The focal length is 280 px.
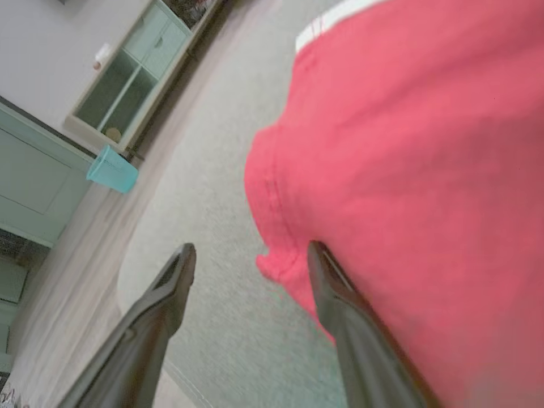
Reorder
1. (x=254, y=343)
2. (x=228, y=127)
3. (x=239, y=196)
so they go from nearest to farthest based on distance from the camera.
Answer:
1. (x=254, y=343)
2. (x=239, y=196)
3. (x=228, y=127)

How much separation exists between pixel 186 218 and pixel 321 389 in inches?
6.77

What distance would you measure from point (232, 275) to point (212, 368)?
59mm

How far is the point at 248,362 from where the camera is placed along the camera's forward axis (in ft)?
0.510

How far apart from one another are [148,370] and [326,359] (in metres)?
0.089

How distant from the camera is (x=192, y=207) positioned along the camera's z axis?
250 mm

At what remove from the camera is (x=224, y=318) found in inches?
6.95

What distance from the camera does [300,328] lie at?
140 millimetres

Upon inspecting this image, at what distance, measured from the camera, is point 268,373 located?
14.5cm

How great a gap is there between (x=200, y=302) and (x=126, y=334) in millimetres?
138

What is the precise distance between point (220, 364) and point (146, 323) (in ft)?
0.398

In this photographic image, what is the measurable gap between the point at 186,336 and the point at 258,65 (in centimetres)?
28.1

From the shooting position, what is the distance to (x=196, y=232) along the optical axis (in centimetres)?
22.8

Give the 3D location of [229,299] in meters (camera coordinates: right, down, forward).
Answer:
(-0.027, 0.061, 0.178)

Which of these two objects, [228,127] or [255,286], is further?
[228,127]

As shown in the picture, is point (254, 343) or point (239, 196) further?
point (239, 196)

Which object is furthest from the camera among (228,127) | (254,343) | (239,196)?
(228,127)

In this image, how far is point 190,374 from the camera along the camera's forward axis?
0.186 metres

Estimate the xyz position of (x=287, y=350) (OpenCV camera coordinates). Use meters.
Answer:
(0.008, 0.073, 0.141)

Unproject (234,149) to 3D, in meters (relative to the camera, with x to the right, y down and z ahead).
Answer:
(-0.033, -0.047, 0.246)

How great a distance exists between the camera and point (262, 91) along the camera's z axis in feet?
0.882

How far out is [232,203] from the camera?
21.1 cm
